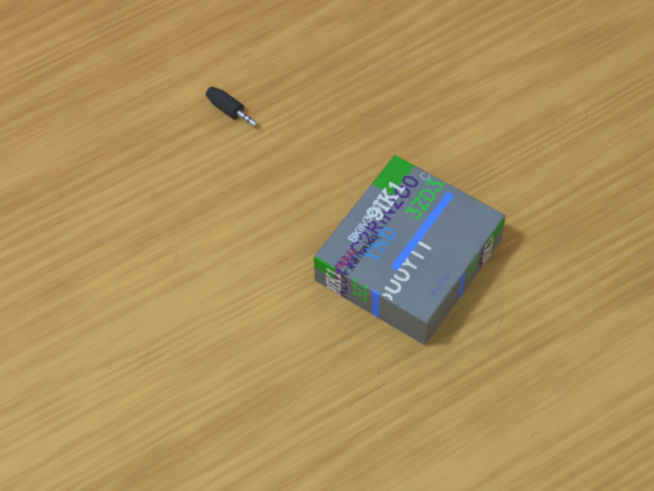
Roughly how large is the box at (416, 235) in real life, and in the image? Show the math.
Physical size: about 8.2 cm
Edges: (364, 308), (452, 186)
Size in the image = sqrt((452 - 364)^2 + (308 - 186)^2) = 150 px
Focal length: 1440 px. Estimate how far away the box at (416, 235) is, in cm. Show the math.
Distance = focal length * physical size / size in the image = 1440 * 8.2 / 150 = 78.7 cm
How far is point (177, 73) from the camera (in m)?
0.853
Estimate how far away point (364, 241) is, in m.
0.760
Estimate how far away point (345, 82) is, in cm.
84.7
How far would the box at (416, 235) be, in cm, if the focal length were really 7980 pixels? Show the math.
Distance = focal length * physical size / size in the image = 7980 * 8.2 / 150 = 436.2 cm
